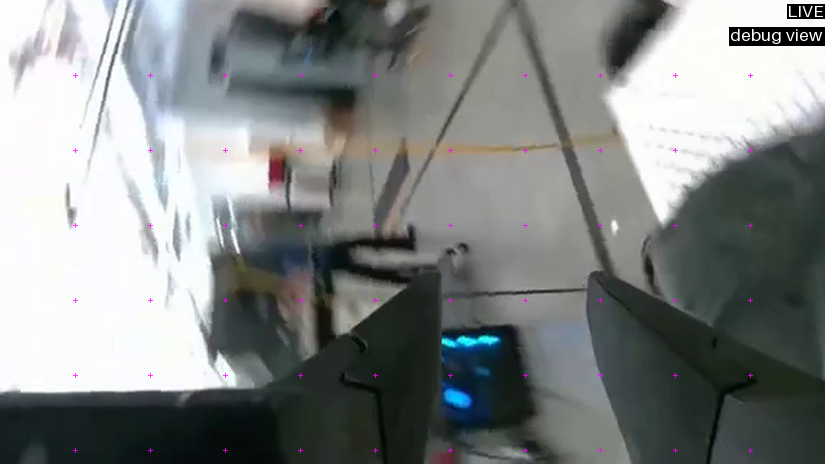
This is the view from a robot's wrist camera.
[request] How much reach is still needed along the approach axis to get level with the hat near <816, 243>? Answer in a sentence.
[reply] Projected onto the approach axis, the distance from the fingertips to the hat near <816, 243> comes to 7.6 cm.
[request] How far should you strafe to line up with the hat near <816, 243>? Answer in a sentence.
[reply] The off-center distance of the hat near <816, 243> from the gripper centerline is 12.9 cm to the right.
